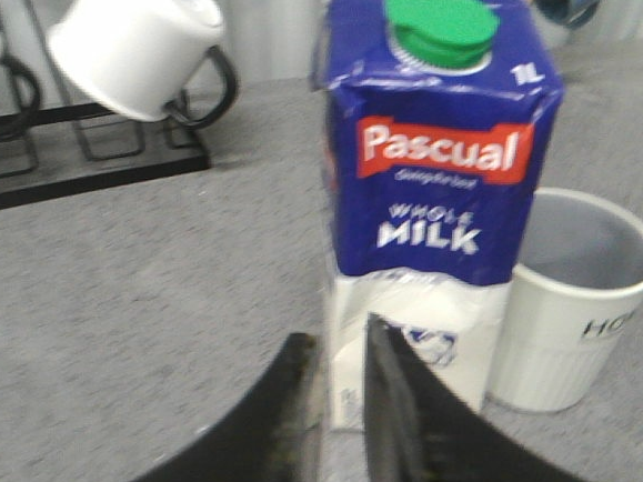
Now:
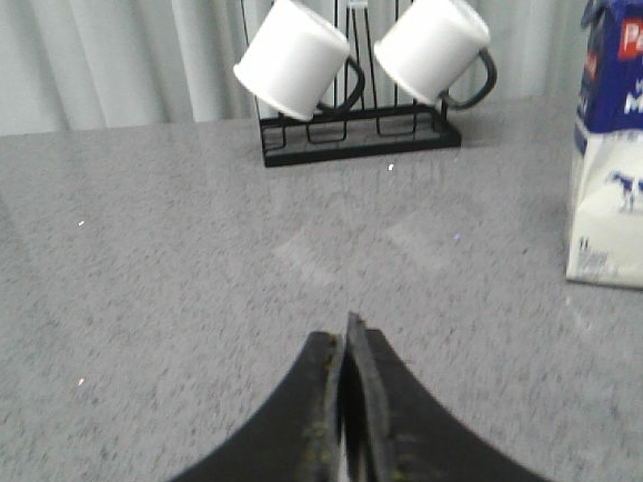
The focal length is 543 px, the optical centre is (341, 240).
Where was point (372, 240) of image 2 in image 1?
[55, 382]
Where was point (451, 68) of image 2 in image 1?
[171, 77]
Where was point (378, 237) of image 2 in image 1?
[65, 373]
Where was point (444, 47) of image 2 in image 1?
[153, 50]
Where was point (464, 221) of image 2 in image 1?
[203, 318]
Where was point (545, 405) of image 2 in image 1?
out of view
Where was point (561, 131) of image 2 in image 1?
hidden
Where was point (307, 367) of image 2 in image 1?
on the gripper
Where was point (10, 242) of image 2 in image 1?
out of view
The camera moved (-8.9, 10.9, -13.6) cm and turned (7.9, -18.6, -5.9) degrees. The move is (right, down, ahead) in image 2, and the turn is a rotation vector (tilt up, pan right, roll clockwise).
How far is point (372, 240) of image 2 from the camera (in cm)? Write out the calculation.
Match in image 1: (55, 382)
Lens distortion: small
Without the rotation = (55, 382) rotated by (-7.9, 18.6, 5.9) degrees = (231, 425)
Disparity in y = 425 - 240 = 185 px
Pixels from centre = 425 - 240 = 185 px
Depth = (focal length · move down - pixels from centre · move ahead) / disparity = (543 · 10.9 - 185 · (-13.6)) / 185 = (5918.7 - (-2516)) / 185 = 8434.7 / 185 = 45.6 cm
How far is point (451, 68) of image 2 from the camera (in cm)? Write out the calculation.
Match in image 1: (171, 77)
Lens distortion: small
Without the rotation = (171, 77) rotated by (-7.9, 18.6, 5.9) degrees = (367, 155)
Disparity in y = 155 - 68 = 87 px
Pixels from centre = 155 - 240 = -85 px
Depth = (focal length · move down - pixels from centre · move ahead) / disparity = (543 · 10.9 - (-85) · (-13.6)) / 87 = (5918.7 - 1156) / 87 = 4762.7 / 87 = 54.7 cm
